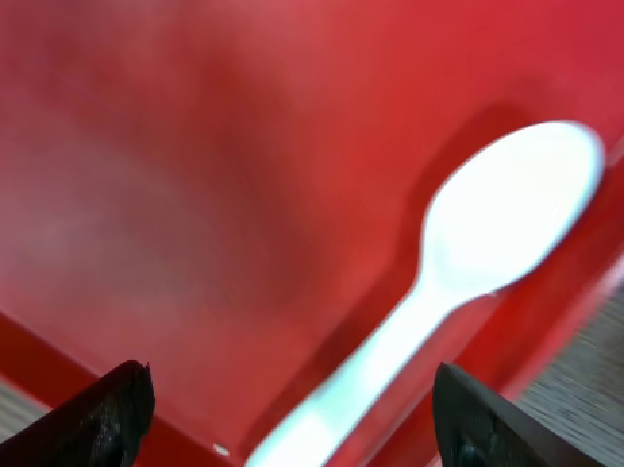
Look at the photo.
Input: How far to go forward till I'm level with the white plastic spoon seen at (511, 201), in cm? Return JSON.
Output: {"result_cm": 3.7}
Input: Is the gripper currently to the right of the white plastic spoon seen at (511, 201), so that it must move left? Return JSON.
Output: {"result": false}
